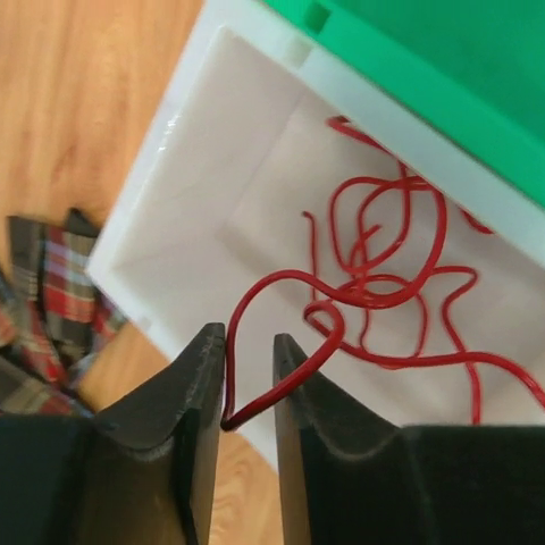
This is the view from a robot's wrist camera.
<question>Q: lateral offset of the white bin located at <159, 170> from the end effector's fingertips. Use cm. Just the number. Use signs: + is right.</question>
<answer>-3.2</answer>
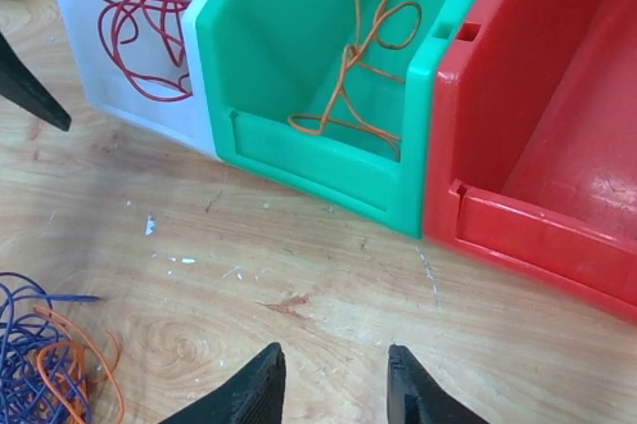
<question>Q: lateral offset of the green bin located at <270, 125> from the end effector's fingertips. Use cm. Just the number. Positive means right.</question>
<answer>-3.4</answer>
